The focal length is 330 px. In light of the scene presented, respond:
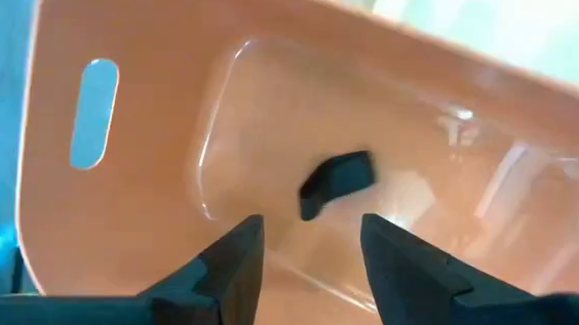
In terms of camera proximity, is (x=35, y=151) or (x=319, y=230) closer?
(x=35, y=151)

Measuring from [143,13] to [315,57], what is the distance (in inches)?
3.95

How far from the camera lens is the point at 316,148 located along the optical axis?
0.220 m

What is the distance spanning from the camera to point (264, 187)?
0.237m

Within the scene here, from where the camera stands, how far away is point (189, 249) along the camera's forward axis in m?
0.222

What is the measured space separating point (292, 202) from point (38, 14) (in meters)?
0.167

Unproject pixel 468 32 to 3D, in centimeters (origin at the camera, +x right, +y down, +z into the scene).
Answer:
(9.6, -7.0, 18.1)

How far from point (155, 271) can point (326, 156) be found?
0.423 feet

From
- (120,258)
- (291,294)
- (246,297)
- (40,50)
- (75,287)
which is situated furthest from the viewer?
(291,294)

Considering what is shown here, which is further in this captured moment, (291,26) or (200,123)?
(200,123)

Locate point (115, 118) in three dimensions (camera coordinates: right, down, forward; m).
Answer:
(-0.092, -0.023, 0.174)

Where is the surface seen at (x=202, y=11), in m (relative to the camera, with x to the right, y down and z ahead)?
(-0.045, -0.079, 0.176)

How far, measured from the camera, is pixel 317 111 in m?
0.215

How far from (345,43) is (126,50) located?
0.117 m

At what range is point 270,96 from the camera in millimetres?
223

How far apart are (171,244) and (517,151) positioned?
0.215 meters

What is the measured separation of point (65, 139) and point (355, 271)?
190 mm

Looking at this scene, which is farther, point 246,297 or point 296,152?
point 296,152

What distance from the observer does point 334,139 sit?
215 mm

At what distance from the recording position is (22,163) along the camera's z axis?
0.481 ft

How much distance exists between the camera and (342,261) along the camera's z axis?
0.757 ft

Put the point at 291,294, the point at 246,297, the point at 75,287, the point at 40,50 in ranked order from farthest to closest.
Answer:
the point at 291,294, the point at 75,287, the point at 40,50, the point at 246,297

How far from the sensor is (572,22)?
0.165 metres
